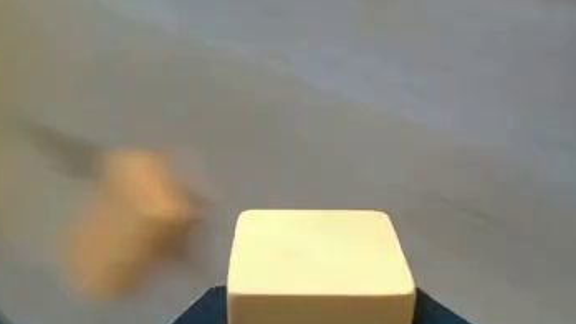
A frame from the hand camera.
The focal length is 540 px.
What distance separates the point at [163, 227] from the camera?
about 185 mm
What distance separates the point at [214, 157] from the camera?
about 181 mm
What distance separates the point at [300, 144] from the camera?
about 163 mm
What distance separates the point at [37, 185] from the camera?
about 241 mm
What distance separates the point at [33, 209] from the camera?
about 246 mm
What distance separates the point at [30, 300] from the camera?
about 264 mm
